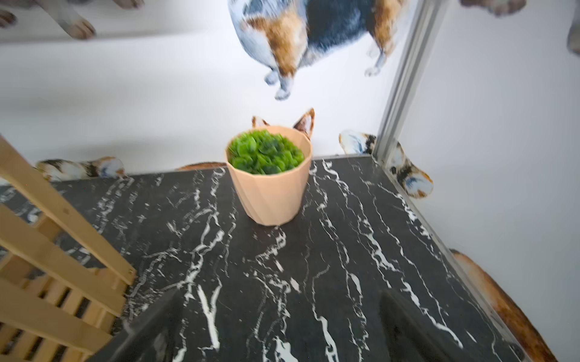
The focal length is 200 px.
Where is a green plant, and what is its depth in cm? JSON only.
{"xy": [262, 152], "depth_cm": 30.6}
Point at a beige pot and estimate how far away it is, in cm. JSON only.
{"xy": [270, 195], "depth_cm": 29.5}
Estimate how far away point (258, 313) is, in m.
0.27
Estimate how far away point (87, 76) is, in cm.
37.7
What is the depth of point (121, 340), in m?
0.06
